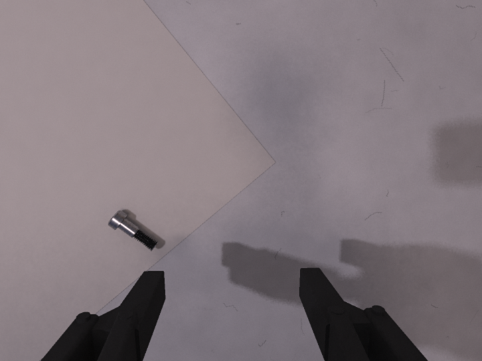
- lateral correction for the bolt: Left.
- finger alignment to the point at 164,18: Left 1.7 inches / up 5.6 inches.
- TCP correction for the point at 401,43: Right 4.6 inches / up 5.1 inches.
- side shift to align with the point at 20,280: Left 5.7 inches.
- the bolt depth along approach from the jaw tips: 2.2 inches.
